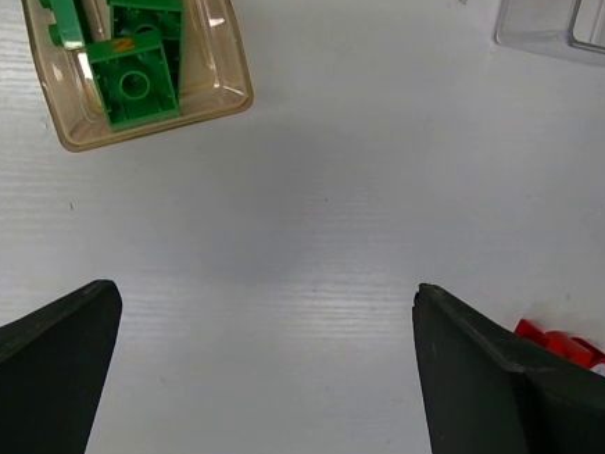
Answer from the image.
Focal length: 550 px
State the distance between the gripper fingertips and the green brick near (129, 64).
5.3 inches

